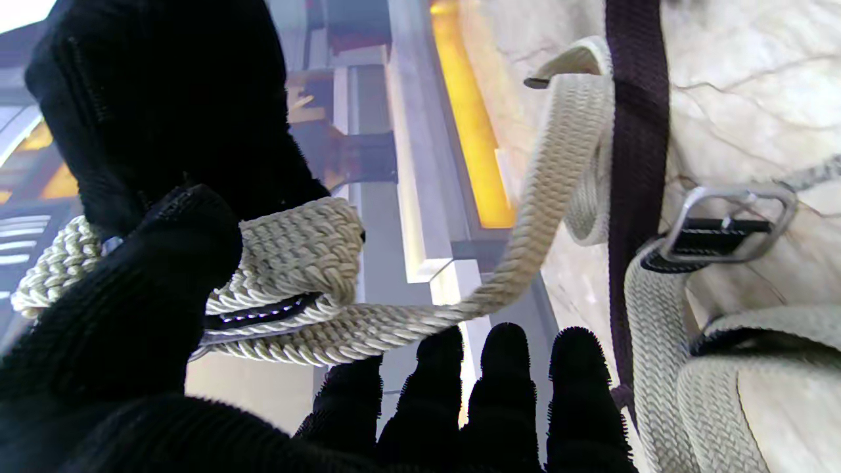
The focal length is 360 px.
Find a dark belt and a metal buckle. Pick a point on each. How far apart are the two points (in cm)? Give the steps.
Dark belt: at (635, 163), depth ≈ 21.5 cm
Metal buckle: at (725, 223), depth ≈ 15.8 cm
Difference in the image plane ≈ 4.0 cm
Depth difference = 21.5 − 15.8 = 5.7 cm
Total distance = √(difference in the image plane² + depth difference²) = √(4.0² + 5.7²) = 7.0 cm
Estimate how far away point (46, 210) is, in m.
0.529
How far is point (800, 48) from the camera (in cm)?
13.3
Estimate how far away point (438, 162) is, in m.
0.589
